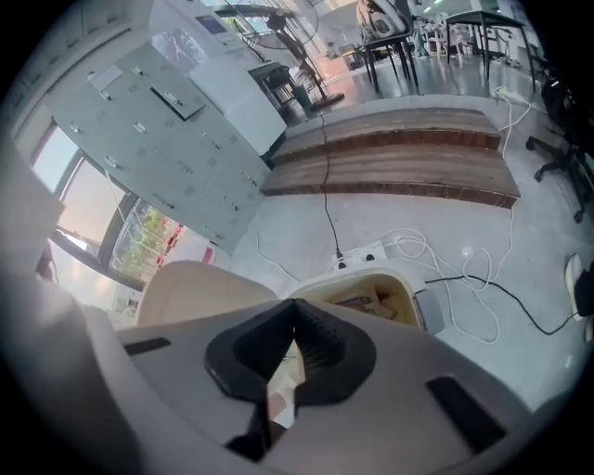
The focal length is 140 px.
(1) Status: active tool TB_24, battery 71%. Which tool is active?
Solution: TB_24
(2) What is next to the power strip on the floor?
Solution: An open, light-coloured bin is right next to the power strip.
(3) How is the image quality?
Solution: The image is slightly soft, with strong fisheye distortion and dark corners.
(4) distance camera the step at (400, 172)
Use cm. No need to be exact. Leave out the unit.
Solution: 59
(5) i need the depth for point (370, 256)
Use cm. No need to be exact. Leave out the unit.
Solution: 56
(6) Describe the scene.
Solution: A gripper points into an indoor room with a pale floor, where an open bin sits near a power strip and loose cables. Curved wooden steps lead up to an area with tables, a chair and a standing fan. Grey lockers and windows are on the left.
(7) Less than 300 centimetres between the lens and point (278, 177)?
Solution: yes
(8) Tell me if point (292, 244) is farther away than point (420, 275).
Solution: yes
